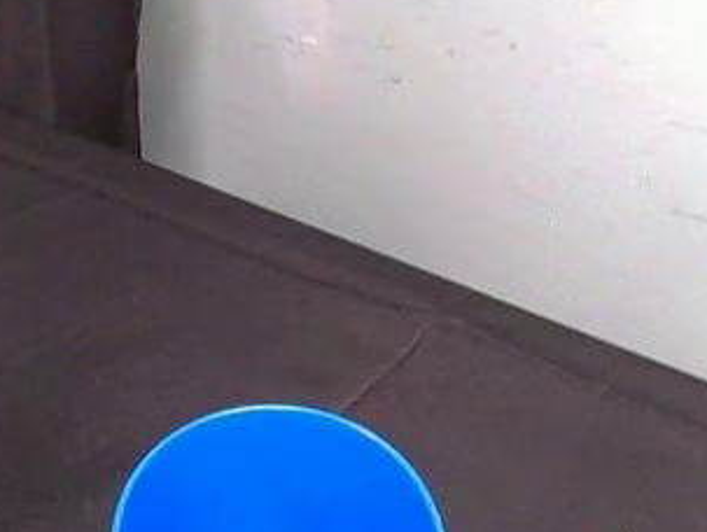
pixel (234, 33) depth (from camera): 90 cm.
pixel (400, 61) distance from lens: 80 cm.
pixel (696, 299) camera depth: 73 cm.
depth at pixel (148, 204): 58 cm.
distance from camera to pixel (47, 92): 87 cm.
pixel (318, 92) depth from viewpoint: 86 cm.
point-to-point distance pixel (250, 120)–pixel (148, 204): 37 cm.
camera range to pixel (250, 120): 93 cm.
